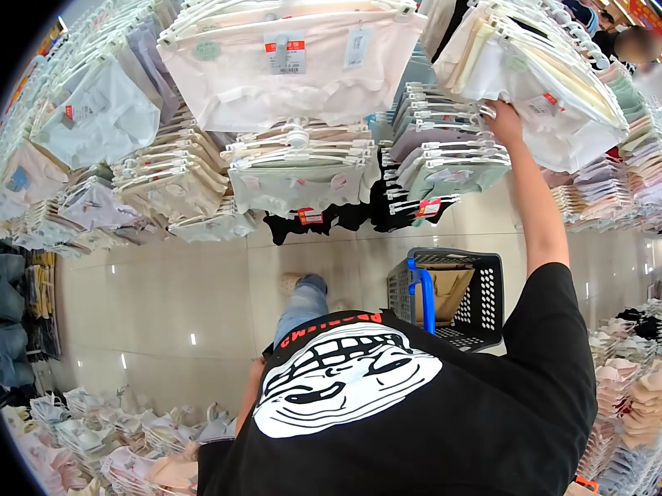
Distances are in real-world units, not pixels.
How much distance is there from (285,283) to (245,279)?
0.243 meters

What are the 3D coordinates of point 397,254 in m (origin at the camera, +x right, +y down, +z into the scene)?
(0.375, 0.036, 1.427)

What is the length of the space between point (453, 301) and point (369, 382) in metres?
1.051

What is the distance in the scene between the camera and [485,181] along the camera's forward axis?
604mm

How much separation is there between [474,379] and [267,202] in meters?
0.626

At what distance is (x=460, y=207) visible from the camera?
52.91 inches

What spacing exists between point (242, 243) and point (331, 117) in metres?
1.106

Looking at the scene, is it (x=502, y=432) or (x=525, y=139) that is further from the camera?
(x=525, y=139)

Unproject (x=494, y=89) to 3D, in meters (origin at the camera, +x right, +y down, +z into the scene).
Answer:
(0.258, -0.275, 0.301)

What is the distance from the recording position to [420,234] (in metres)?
1.537

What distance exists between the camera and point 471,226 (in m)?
1.311

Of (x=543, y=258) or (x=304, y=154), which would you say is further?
(x=304, y=154)

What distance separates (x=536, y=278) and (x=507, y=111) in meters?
0.336

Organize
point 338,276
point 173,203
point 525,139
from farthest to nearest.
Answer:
point 338,276 > point 173,203 > point 525,139

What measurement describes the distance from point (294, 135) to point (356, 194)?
0.271m

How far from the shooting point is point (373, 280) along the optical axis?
1.367m

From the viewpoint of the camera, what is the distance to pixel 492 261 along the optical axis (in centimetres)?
91.0

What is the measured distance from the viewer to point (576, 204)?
2.692 feet

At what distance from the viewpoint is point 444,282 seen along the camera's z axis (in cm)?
102.6

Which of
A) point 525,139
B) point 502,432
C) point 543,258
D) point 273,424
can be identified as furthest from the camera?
point 525,139

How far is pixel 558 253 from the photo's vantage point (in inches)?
9.02

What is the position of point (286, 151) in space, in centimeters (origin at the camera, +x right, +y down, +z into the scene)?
(-8.9, -18.6, 46.7)
